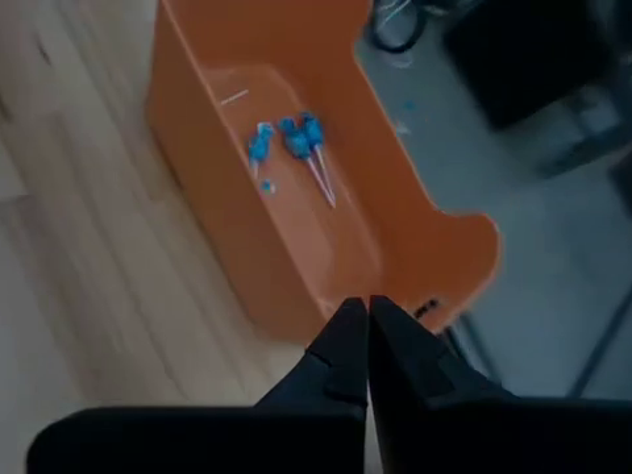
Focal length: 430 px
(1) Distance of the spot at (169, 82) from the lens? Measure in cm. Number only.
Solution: 26.6
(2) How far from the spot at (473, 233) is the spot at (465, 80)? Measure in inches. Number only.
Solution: 87.0
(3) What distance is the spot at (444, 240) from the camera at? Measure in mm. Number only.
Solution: 362
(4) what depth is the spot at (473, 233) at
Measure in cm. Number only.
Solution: 34.2
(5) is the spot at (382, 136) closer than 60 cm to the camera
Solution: yes
